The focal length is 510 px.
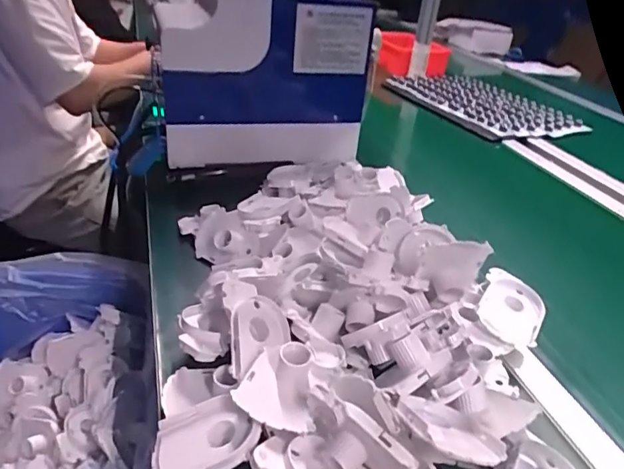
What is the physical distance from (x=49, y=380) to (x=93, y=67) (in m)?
0.505

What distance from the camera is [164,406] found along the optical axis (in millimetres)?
436

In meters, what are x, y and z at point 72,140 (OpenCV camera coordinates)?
(-0.476, -0.185, 1.018)

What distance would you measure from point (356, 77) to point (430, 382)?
1.786ft

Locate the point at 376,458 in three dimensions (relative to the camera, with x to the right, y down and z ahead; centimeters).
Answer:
(4.9, 17.0, 39.0)

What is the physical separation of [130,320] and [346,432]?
50.7cm

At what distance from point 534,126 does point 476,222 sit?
1.838 feet

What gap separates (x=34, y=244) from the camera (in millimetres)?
1078

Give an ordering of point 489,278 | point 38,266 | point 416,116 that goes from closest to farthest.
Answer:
point 489,278
point 38,266
point 416,116

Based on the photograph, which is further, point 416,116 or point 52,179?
point 416,116

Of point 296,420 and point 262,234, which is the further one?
point 262,234

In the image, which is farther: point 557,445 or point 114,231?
point 114,231

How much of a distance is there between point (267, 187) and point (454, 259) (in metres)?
0.301

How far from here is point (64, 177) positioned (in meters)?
1.059

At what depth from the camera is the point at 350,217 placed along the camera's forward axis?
2.115 feet

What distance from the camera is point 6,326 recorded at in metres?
0.802

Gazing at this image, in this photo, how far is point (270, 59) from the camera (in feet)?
2.524

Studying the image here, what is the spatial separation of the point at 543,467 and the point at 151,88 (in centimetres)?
73.1

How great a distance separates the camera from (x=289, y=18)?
2.469 feet

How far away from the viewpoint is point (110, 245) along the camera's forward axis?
104.2 cm

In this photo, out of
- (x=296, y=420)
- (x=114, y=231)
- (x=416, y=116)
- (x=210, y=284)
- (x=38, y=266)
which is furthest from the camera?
(x=416, y=116)

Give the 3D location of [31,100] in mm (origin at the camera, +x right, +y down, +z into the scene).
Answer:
(-513, -244, 940)

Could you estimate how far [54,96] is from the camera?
2.965 feet
